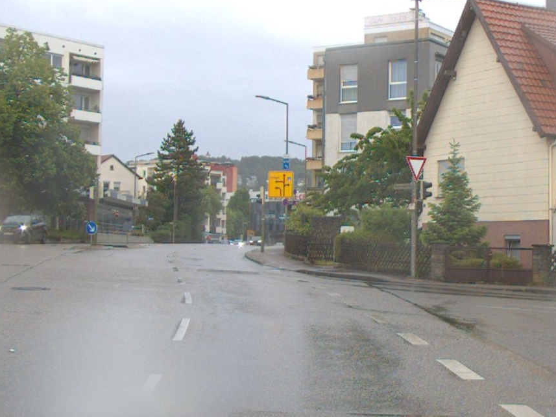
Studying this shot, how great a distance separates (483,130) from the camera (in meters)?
35.5

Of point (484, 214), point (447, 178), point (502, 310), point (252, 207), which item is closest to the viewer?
point (502, 310)

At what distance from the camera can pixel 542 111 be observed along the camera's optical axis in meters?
32.5

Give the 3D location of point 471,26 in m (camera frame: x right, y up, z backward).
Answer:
(6.75, 6.02, -36.16)

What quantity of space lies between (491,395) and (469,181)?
75.2ft

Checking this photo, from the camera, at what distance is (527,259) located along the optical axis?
33196 mm

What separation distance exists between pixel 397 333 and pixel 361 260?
19566 millimetres

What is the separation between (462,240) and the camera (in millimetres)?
31595

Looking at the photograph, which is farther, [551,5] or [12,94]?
[12,94]

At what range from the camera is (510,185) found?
111ft

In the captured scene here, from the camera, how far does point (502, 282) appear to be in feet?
96.0

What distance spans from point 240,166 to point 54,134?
17.5 meters

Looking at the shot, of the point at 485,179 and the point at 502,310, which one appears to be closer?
the point at 502,310

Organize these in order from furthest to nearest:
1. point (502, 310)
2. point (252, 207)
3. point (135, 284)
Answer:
point (252, 207) → point (135, 284) → point (502, 310)

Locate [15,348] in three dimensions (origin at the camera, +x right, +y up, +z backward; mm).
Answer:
(-3024, -1550, -12381)

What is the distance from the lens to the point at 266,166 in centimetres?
6251

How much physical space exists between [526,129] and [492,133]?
1854mm

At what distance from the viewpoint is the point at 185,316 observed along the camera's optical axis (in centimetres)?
1681

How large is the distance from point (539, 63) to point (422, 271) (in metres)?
8.22

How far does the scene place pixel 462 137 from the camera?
36.6 metres

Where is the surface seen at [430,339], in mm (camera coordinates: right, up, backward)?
(2127, -1739, -14457)

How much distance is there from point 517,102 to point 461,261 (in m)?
6.11

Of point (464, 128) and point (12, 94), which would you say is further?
point (12, 94)
